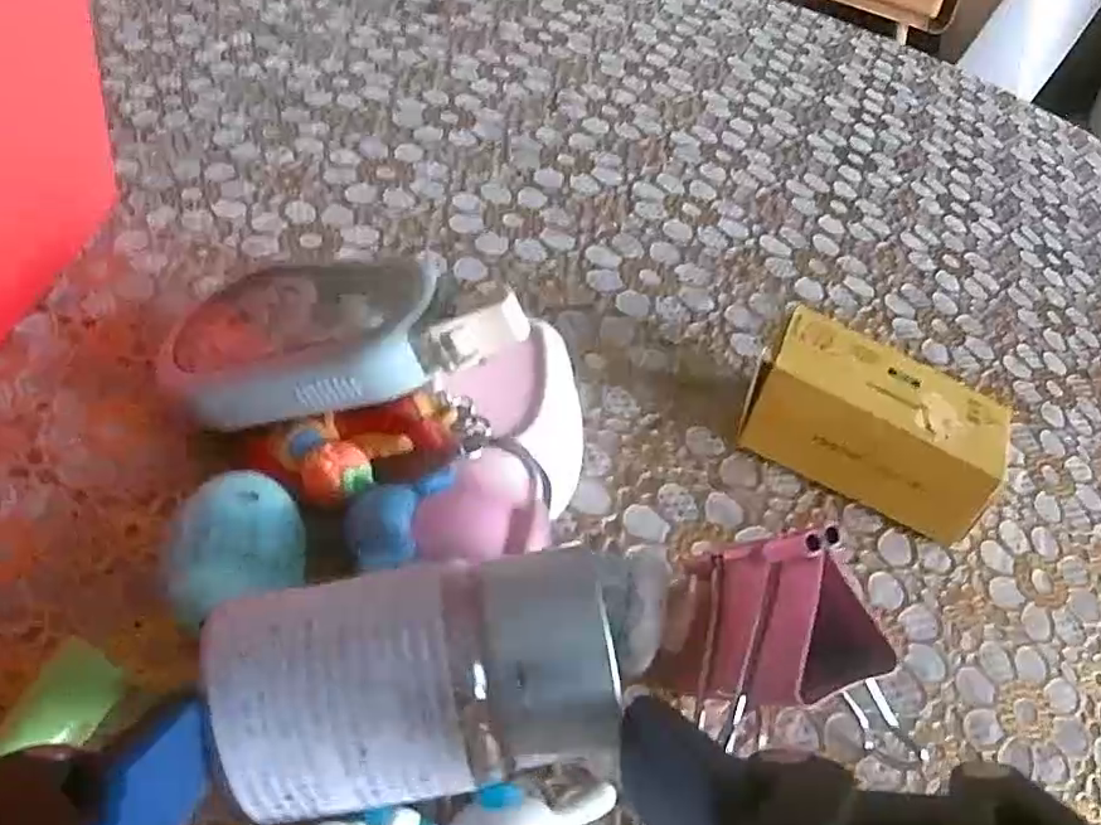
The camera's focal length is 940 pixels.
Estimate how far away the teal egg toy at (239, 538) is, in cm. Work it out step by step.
Real span ≈ 3.2 cm
Edges: (162, 571), (300, 512)
Span in pixels = √((300 − 162)² + (571 − 512)²) = 150 px
Distance = focal length × real span / span in pixels = 940 × 3.2 / 150 = 20.1 cm
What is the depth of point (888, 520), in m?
0.231
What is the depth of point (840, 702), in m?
0.199
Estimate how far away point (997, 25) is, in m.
1.225
